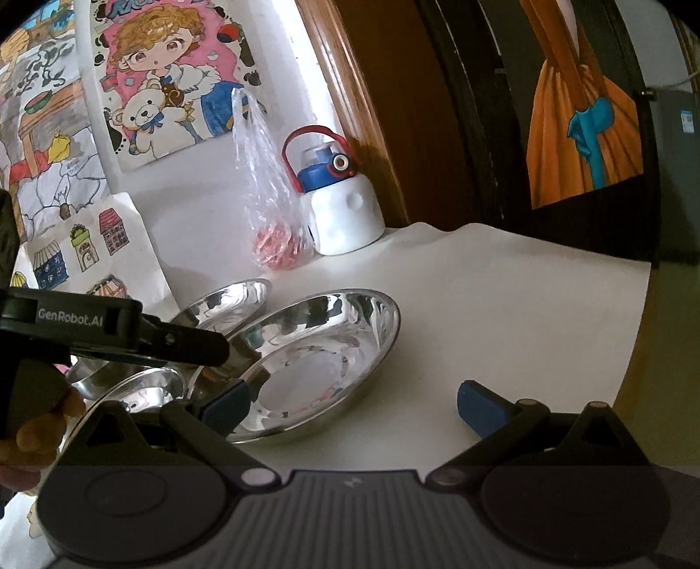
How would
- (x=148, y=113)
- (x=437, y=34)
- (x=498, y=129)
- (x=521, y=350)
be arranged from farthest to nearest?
(x=498, y=129), (x=437, y=34), (x=148, y=113), (x=521, y=350)

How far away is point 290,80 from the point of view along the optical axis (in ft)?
1.550

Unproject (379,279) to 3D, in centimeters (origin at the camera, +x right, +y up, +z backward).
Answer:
(2.8, 2.7, -34.8)

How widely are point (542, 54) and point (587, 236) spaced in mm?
494

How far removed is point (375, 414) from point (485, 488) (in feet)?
0.458

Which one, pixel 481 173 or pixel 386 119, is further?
pixel 481 173

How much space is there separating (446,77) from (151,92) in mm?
521

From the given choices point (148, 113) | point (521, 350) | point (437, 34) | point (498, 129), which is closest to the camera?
point (521, 350)

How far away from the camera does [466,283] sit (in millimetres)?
280

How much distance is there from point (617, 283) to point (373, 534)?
270mm

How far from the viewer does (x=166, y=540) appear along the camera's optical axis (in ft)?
0.111

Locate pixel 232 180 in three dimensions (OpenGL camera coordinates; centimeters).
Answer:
(-19.1, 19.4, -46.1)

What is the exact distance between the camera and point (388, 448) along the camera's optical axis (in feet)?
0.522

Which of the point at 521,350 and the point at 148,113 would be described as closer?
the point at 521,350

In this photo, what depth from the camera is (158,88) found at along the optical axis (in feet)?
1.141

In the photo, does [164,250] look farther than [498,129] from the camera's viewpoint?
No

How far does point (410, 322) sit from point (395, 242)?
19.8 cm

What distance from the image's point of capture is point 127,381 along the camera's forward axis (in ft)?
0.887

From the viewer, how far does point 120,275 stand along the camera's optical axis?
38.5cm

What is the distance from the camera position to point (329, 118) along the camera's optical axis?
49.2 cm

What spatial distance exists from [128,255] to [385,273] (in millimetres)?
367

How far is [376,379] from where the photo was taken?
0.211 metres

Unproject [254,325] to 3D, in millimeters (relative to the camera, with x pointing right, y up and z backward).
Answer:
(-84, -18, -267)
